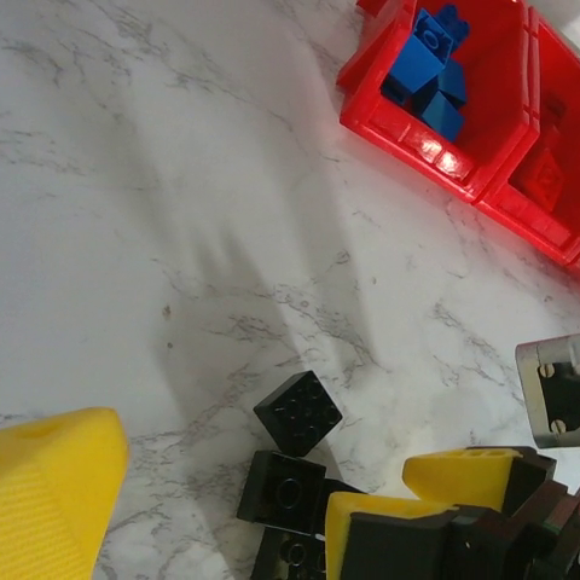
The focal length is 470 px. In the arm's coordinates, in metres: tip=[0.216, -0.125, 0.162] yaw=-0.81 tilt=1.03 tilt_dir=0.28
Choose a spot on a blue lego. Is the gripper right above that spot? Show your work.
Blue lego: at (424, 54)
Where the gripper would land: (156, 444)
Offset right in the image ≈ 0.113 m
Offset up in the image ≈ 0.243 m
Image right, in the arm's axes = (cos(yaw), sin(yaw)) = (cos(-0.81), sin(-0.81)) = (0.689, -0.724)
Image up, in the arm's axes = (-sin(yaw), cos(yaw)) = (0.724, 0.689)
Move = offset right × image right + offset up × image up = 0.113 × (0.689, -0.724) + 0.243 × (0.724, 0.689) = (0.254, 0.086) m
Target = tip + move = (0.216, -0.125) + (0.254, 0.086) = (0.470, -0.039) m
Length of the move = √(0.254² + 0.086²) = 0.268 m
Lined up (within 0.02 m)? 0.268 ≥ 0.02, so no
